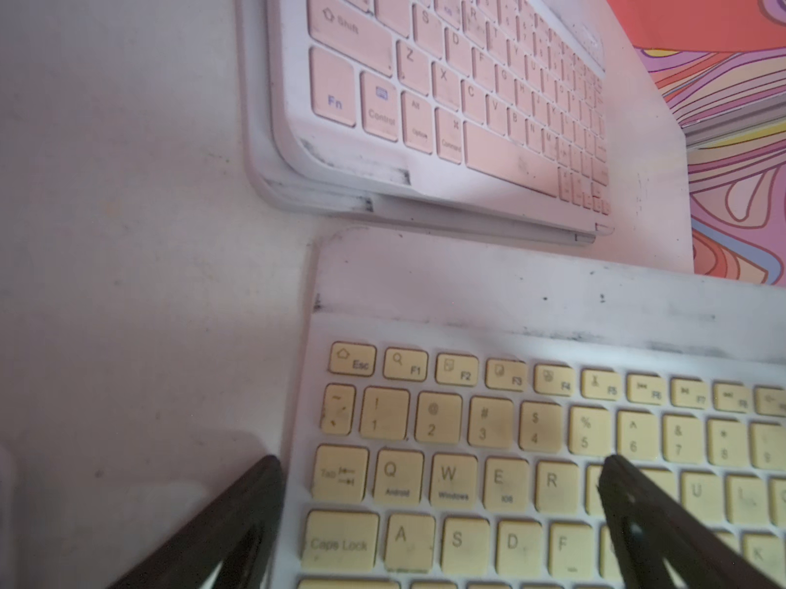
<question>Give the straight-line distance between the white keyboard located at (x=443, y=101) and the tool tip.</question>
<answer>~12.7 cm</answer>
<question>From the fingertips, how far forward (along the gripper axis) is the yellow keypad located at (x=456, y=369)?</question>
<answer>~2.4 cm</answer>
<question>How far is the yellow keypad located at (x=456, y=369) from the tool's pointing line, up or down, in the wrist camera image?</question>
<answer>1.7 cm up</answer>
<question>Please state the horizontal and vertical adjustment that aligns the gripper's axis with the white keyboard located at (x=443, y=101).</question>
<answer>0.2 cm right and 9.2 cm up</answer>
